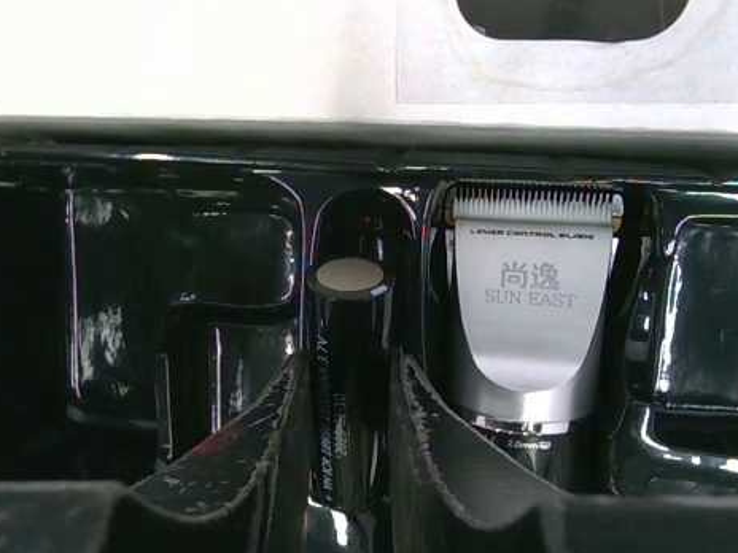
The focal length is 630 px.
Q: To push the clipper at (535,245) aside, should the gripper travel along the left or right part of the frame?
(A) left
(B) right
A: B
Q: Horizontally in the camera view, the space between the clipper and the black cylinder at (350,286) lies on which side of the clipper, right or left?
(A) left
(B) right
A: A
